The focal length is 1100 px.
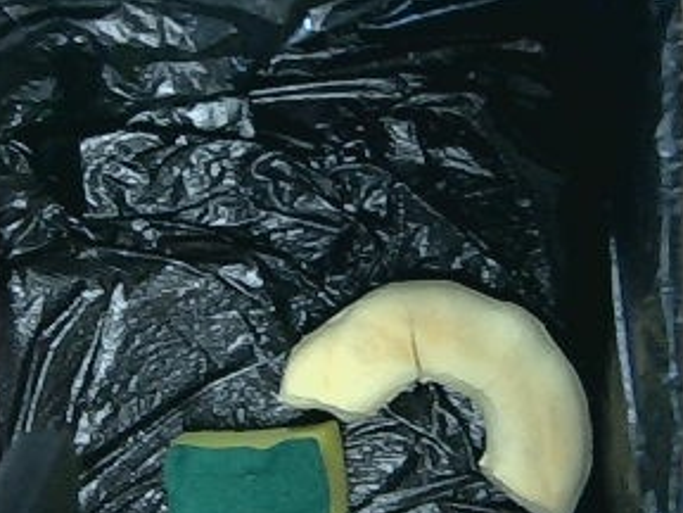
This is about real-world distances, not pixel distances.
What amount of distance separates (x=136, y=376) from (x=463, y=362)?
4.59 inches

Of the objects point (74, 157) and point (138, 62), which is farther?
point (74, 157)

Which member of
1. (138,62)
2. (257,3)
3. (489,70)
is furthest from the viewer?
(489,70)

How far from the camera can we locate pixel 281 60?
0.365 m

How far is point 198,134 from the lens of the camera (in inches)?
15.24

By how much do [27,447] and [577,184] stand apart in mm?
272

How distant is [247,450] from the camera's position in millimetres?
368

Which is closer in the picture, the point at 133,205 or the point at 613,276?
the point at 613,276

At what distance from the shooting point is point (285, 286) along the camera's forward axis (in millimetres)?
389

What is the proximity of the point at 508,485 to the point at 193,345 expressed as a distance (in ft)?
0.392

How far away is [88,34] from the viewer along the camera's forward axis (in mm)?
330

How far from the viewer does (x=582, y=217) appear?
1.231 ft

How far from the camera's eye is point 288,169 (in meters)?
0.388

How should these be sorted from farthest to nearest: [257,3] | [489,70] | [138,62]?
[489,70] → [138,62] → [257,3]

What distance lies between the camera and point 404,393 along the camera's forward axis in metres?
0.387

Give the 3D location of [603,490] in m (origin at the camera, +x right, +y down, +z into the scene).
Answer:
(0.087, 0.077, 0.368)

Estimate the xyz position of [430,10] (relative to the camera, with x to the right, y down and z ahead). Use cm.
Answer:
(2.7, -7.4, 33.0)

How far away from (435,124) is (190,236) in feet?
0.313

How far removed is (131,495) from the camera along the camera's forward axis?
387 mm

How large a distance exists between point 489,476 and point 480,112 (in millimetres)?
126

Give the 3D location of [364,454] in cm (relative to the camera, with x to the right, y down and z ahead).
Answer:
(0.8, 6.9, 38.3)

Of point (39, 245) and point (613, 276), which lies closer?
point (613, 276)

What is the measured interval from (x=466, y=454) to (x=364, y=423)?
0.037 meters
